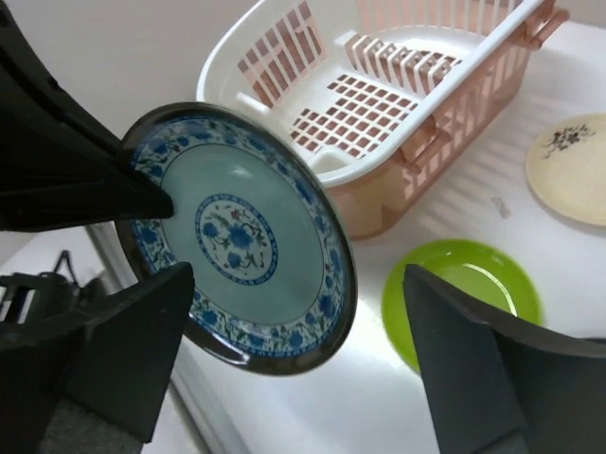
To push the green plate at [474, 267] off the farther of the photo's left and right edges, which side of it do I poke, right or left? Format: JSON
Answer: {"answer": "right"}
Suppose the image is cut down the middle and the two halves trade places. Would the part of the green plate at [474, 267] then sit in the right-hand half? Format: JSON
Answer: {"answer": "no"}
